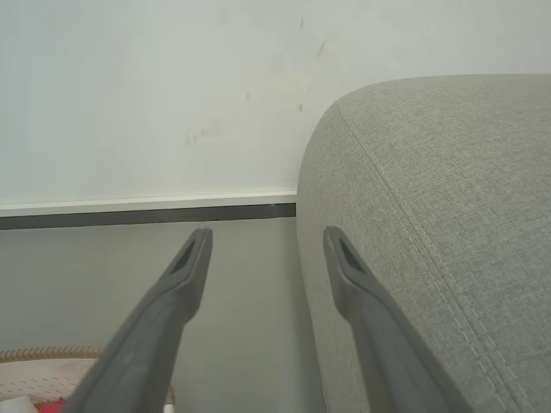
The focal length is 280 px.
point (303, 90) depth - 47.9 centimetres.
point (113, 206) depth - 59.7 centimetres.
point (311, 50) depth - 44.4 centimetres.
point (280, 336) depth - 43.4 centimetres.
